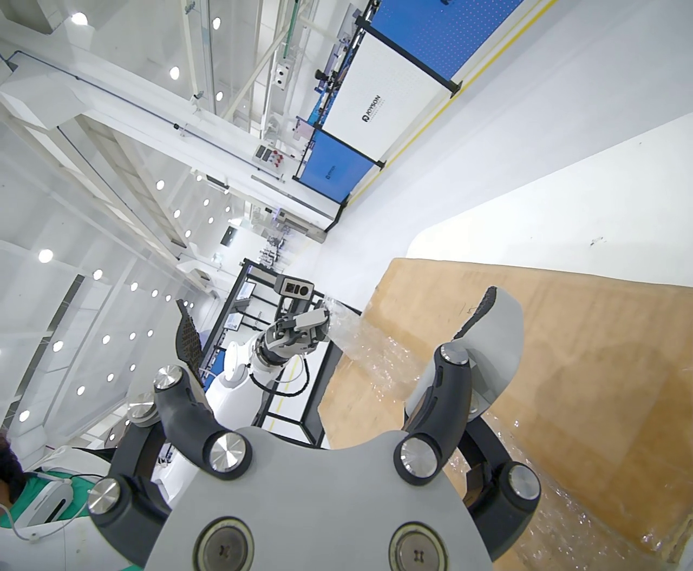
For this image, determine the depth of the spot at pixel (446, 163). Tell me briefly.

About 2.08 metres from the camera.

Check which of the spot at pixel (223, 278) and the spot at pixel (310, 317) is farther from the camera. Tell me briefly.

the spot at pixel (223, 278)

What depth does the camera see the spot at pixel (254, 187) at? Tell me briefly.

Roughly 4.25 metres from the viewpoint.

